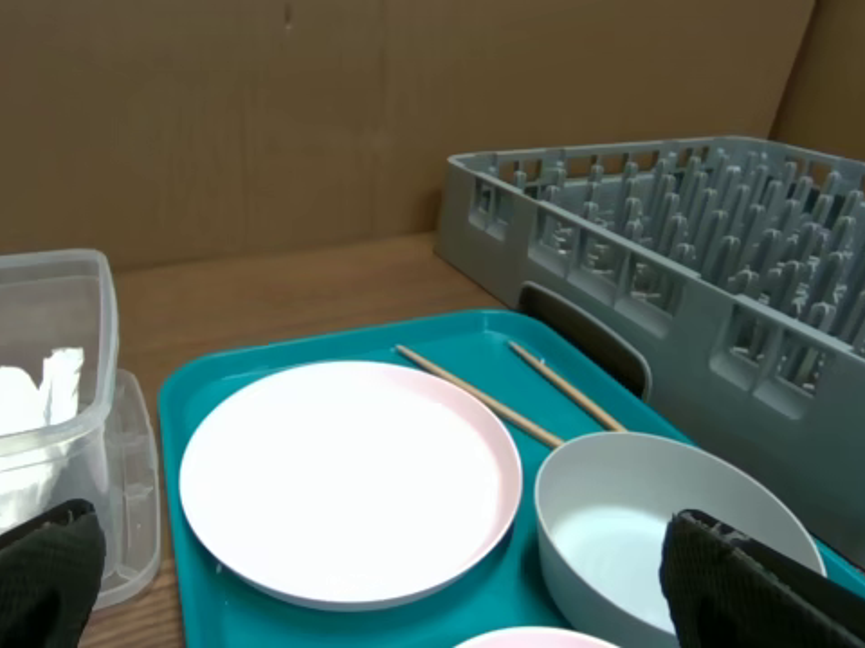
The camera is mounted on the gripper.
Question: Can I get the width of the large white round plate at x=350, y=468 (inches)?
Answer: 7.1in.

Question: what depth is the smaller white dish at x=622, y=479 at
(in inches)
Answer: 12.4in.

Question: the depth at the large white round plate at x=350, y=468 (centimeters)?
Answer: 34.3cm.

